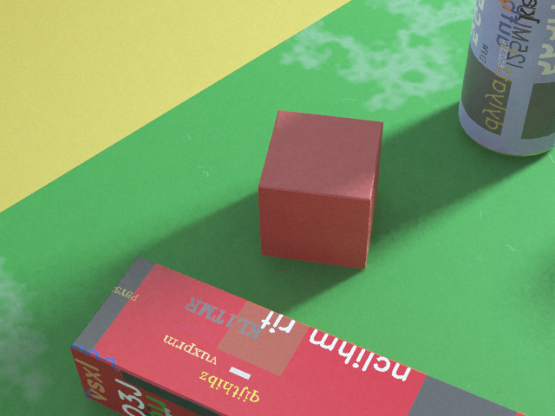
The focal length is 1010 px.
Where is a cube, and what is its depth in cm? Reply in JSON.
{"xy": [320, 188], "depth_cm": 41.1}
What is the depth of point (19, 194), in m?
1.48
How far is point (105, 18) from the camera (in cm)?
174.5
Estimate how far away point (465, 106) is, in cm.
48.2
